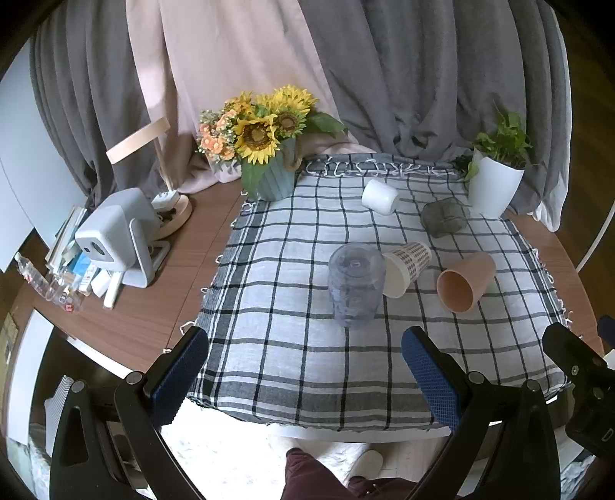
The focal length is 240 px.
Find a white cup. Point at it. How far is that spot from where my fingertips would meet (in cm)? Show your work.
Where the fingertips would meet: at (304, 322), depth ~ 13.1 cm
White cup: at (379, 197), depth ~ 45.1 cm
Ahead = object depth - fingertip depth = 45.1 - 13.1 = 32.0 cm
Right of the fingertips ~ 15.3 cm
Down from the fingertips ~ -16.4 cm
Straight-line distance = sqrt(ahead**2 + right**2 + down**2) = sqrt(32.0**2 + 15.3**2 + (-16.4)**2) = 39.1 cm
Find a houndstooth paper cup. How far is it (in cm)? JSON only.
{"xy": [408, 269], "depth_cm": 31.1}
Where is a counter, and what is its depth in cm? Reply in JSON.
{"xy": [154, 308], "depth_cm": 39.6}
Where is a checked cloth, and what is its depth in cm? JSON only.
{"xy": [292, 369], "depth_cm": 29.6}
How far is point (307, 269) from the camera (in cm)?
40.9
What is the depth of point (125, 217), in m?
0.349
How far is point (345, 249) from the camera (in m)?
0.270
